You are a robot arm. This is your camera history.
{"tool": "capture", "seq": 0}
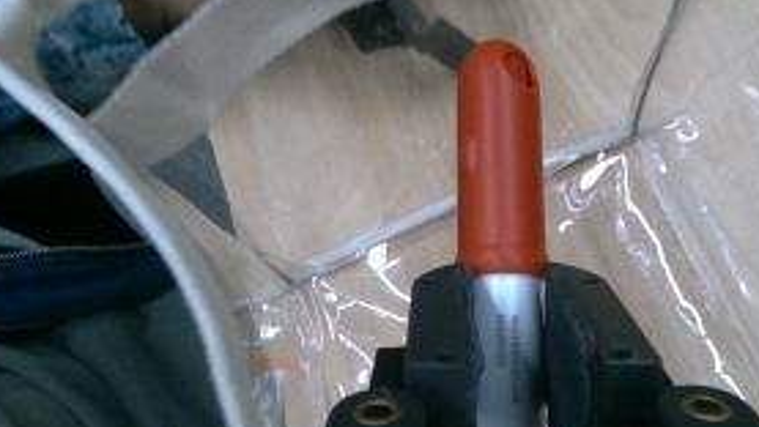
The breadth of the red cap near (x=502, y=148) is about 1.8 centimetres.
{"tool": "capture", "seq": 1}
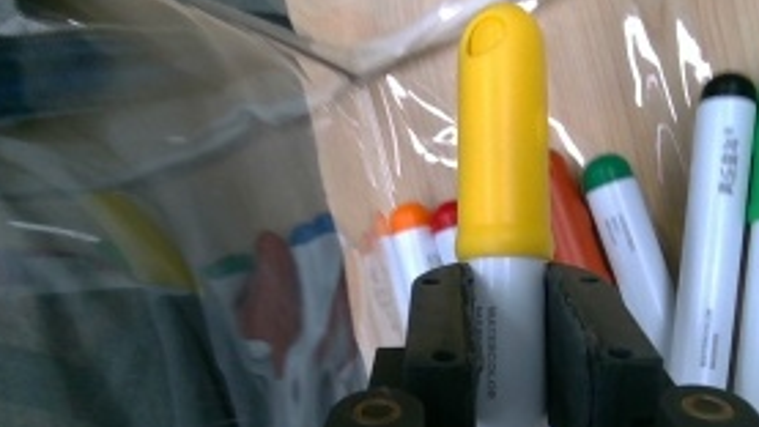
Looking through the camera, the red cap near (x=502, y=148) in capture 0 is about 12.5 centimetres away.
